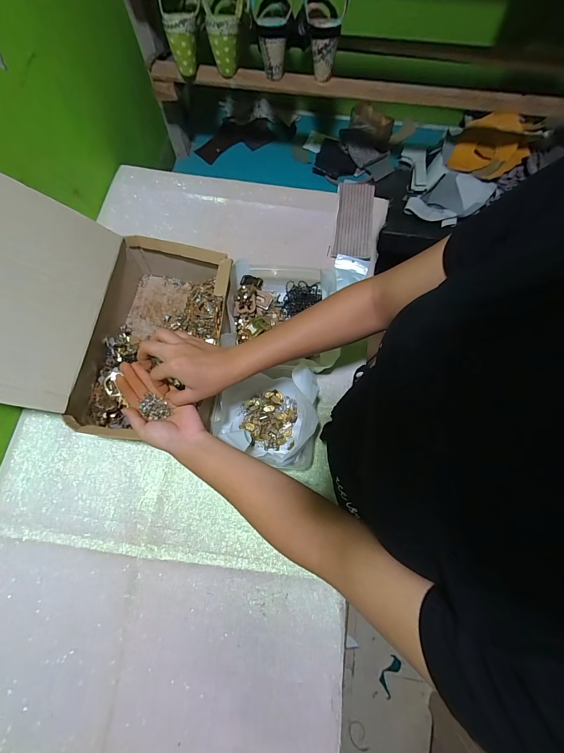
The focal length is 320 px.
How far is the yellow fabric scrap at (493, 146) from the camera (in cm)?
81.2
